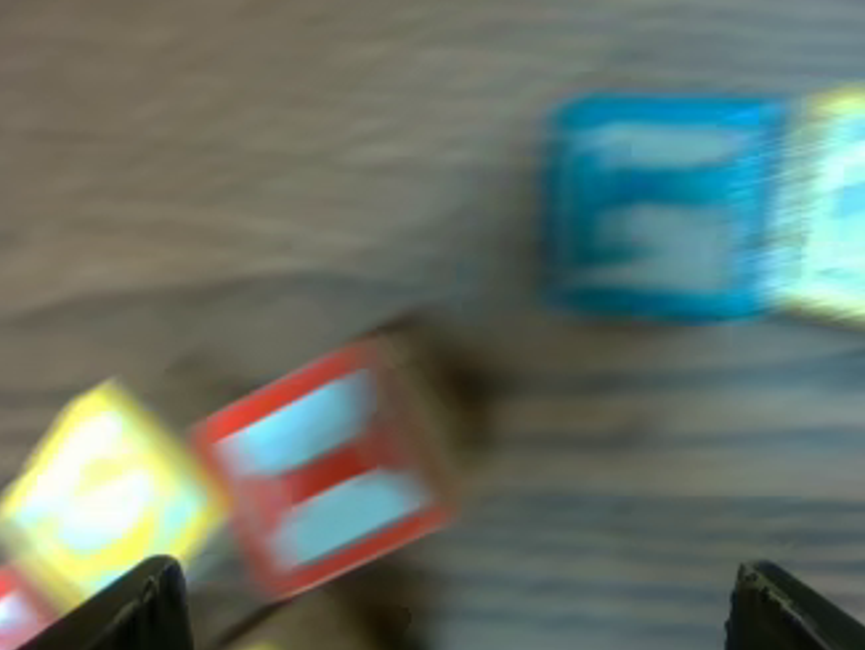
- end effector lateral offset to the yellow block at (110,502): 2 in to the left.
